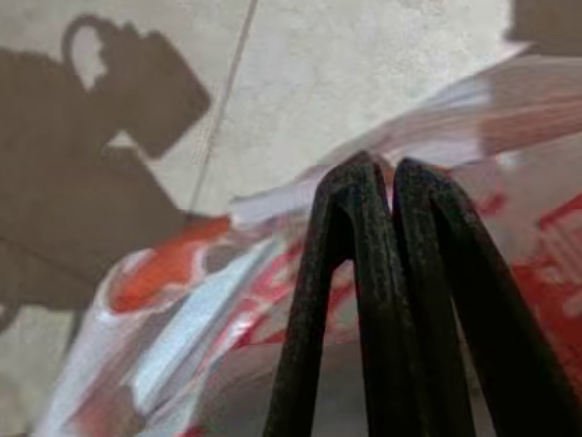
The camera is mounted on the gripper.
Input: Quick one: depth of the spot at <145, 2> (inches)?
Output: 18.3 inches.
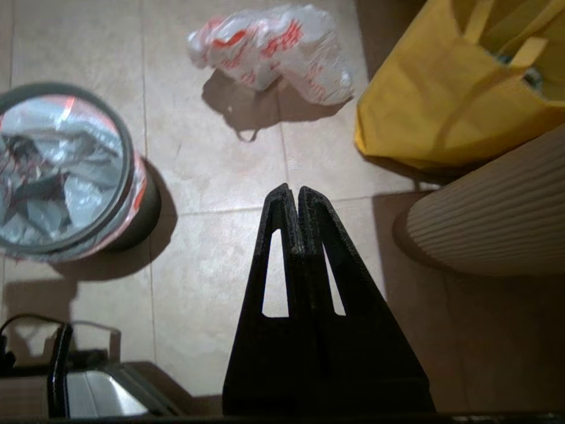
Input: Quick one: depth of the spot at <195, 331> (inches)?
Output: 30.0 inches.
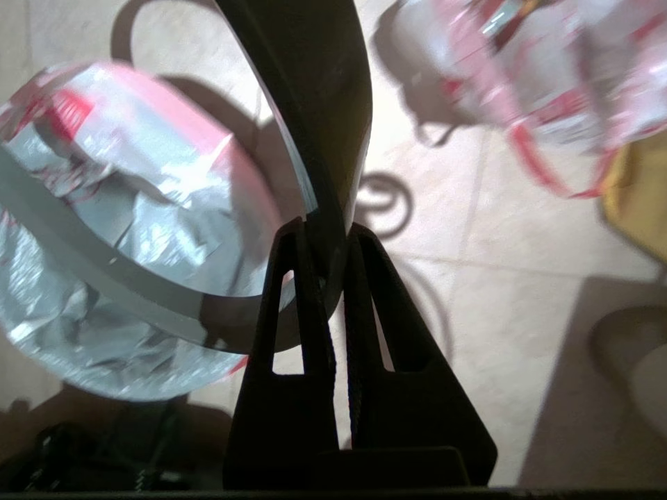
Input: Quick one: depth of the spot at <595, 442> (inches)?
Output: 29.6 inches.
